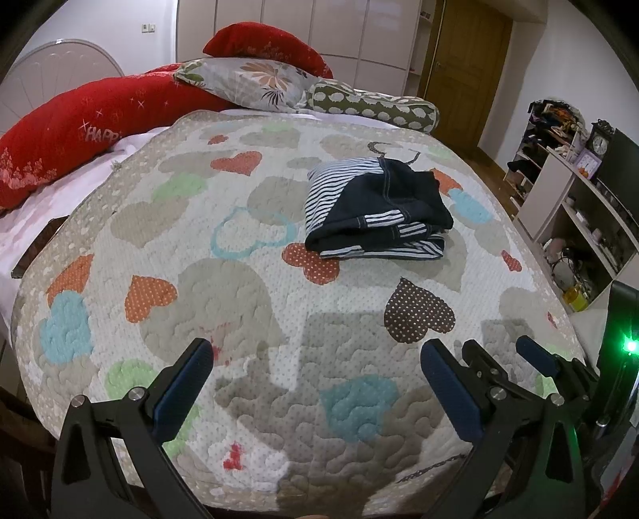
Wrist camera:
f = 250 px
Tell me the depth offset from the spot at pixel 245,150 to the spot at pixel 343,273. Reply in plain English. That's about -17.1 cm.
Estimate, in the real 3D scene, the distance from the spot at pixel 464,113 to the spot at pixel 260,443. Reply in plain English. Approximately 324.6 cm.
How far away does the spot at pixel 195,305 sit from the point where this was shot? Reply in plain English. About 19.8 cm.
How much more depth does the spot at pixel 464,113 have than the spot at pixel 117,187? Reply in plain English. Something like 174.8 cm.
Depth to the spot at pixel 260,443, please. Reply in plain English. I'd say 14.1 cm.
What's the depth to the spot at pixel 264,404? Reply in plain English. 15.7 cm, roughly.
